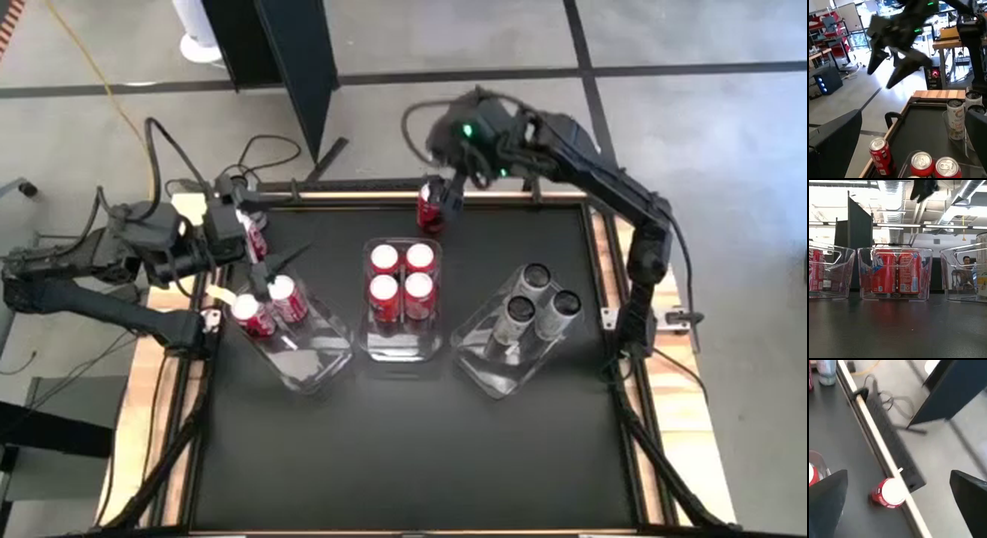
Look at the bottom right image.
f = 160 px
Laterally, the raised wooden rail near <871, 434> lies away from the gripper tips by 5.2 cm to the left.
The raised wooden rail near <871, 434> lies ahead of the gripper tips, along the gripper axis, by 39.7 cm.
